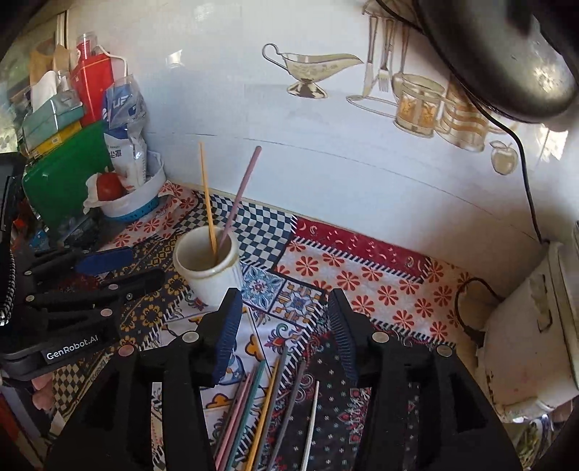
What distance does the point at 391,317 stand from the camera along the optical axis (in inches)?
12.16

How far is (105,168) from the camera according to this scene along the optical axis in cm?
40.8

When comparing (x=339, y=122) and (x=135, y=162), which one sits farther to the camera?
(x=135, y=162)

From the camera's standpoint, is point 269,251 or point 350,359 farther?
point 269,251

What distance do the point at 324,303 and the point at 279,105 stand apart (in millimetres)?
303

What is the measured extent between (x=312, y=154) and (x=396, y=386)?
315 millimetres

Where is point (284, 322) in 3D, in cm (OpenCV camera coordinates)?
(0.3, 12.1, 30.9)

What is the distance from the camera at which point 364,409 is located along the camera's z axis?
0.709ft

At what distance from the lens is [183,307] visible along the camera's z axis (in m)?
0.323

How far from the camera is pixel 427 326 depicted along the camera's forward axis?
28.9 cm

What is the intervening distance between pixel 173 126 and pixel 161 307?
1.179 ft

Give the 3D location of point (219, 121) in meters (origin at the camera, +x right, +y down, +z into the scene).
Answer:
(-0.110, -0.205, 0.342)

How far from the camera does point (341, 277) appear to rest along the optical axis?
36.1 centimetres

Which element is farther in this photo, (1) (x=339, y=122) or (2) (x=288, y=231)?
(2) (x=288, y=231)

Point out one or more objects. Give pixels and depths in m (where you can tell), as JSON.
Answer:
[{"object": "tomato", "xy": [109, 187], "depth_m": 0.369}, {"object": "dark pan", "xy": [507, 54]}, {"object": "green box", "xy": [62, 185]}, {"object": "tiled wall", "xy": [326, 163], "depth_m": 0.316}, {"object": "white appliance", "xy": [536, 326]}]

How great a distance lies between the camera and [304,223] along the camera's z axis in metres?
0.399

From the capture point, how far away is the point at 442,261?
1.050ft

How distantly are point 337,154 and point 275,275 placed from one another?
0.703 ft
